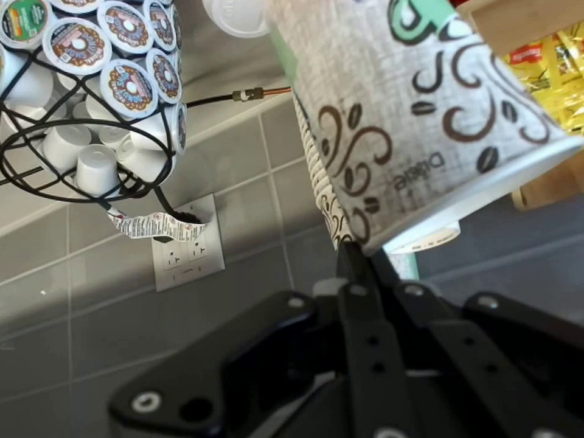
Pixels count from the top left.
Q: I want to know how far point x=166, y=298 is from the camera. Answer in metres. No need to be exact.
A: Looks like 0.64 metres.
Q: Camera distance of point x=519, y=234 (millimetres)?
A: Point x=519, y=234 sits about 479 millimetres away.
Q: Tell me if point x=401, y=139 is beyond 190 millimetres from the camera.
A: Nope
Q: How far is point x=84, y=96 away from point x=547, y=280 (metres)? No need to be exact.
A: Roughly 0.47 metres in a straight line.
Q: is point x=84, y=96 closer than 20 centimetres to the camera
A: Nope
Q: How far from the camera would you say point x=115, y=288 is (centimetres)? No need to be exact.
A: Depth: 69 centimetres.
